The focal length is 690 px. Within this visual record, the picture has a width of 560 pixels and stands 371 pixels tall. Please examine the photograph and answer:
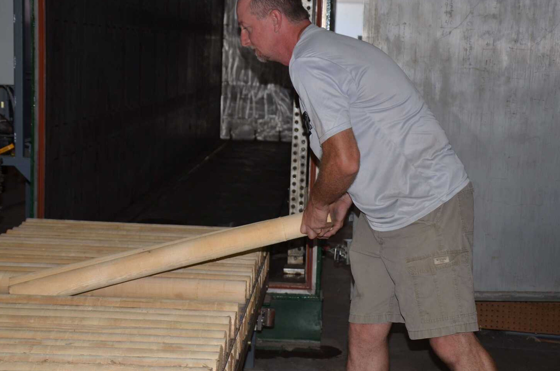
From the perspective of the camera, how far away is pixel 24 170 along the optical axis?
4632 mm

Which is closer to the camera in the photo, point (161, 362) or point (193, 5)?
point (161, 362)

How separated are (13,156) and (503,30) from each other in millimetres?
3793

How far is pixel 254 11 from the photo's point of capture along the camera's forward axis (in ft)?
9.15

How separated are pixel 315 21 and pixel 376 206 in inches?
76.2

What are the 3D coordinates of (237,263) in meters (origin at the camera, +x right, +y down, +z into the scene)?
(-0.20, 0.36, 3.21)

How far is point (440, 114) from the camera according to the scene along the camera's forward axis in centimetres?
442

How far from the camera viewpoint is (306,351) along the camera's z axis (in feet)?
15.8

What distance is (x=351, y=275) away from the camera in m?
6.28

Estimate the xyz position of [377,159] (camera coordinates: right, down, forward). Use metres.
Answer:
(0.40, -0.11, 2.83)

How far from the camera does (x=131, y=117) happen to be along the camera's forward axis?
7907 mm

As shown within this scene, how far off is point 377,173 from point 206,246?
0.78 meters

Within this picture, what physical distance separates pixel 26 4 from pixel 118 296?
5.22 metres

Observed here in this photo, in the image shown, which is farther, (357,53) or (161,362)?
(357,53)

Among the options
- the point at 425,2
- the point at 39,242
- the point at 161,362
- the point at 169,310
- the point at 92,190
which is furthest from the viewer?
the point at 92,190

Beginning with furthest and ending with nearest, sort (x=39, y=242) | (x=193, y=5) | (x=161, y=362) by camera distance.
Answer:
(x=193, y=5) > (x=39, y=242) > (x=161, y=362)

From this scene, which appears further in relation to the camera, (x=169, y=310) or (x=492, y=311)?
(x=492, y=311)

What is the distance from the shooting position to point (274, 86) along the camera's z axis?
1547 cm

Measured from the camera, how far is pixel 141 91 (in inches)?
324

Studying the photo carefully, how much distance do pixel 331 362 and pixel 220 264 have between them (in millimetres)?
1773

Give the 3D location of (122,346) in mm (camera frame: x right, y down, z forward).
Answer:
(-517, 530, 2254)

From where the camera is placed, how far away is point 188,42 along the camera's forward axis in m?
11.1

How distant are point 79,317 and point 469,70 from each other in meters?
2.96
